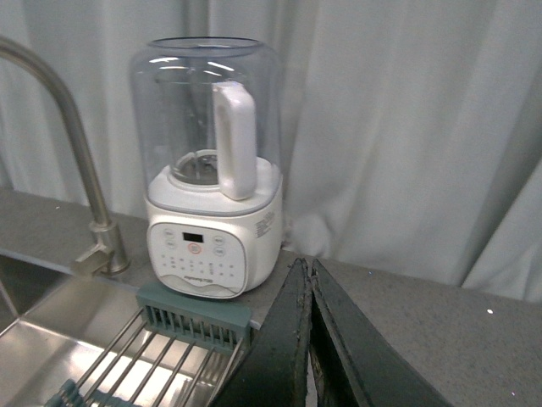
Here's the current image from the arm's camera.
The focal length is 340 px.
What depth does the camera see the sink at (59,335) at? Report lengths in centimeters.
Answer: 72.3 centimeters
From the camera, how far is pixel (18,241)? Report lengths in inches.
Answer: 26.0 inches
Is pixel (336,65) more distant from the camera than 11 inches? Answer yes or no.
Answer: Yes
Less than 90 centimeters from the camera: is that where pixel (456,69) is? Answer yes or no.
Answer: Yes
